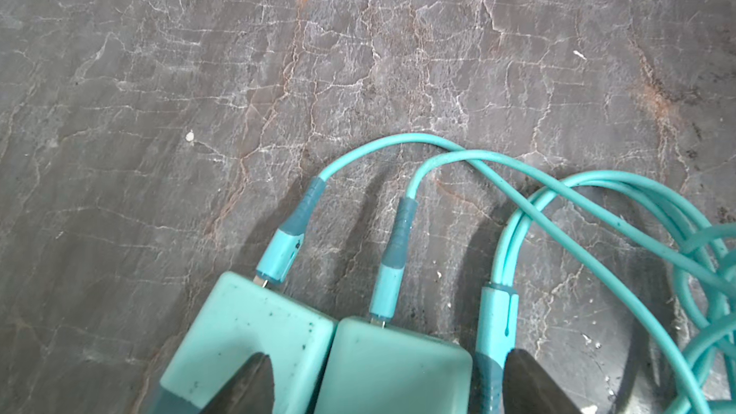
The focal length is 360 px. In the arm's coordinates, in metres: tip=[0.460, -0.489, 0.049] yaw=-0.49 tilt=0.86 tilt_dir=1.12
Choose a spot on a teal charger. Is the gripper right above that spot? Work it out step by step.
Teal charger: at (247, 320)
Going straight down, the gripper lands at: (388, 377)
Offset right in the image ≈ -0.042 m
Offset up in the image ≈ 0.014 m
Image right, in the arm's axes = (cos(yaw), sin(yaw)) = (cos(-0.49), sin(-0.49)) = (0.882, -0.471)
Image up, in the arm's axes = (-sin(yaw), cos(yaw)) = (0.471, 0.882)
Move = offset right × image right + offset up × image up = -0.042 × (0.882, -0.471) + 0.014 × (0.471, 0.882) = (-0.030, 0.032) m
Target = tip + move = (0.460, -0.489) + (-0.030, 0.032) = (0.430, -0.457) m
Length of the move = √((-0.030)² + 0.032²) = 0.044 m
Lined up (within 0.02 m)? 0.044 ≥ 0.02, so no
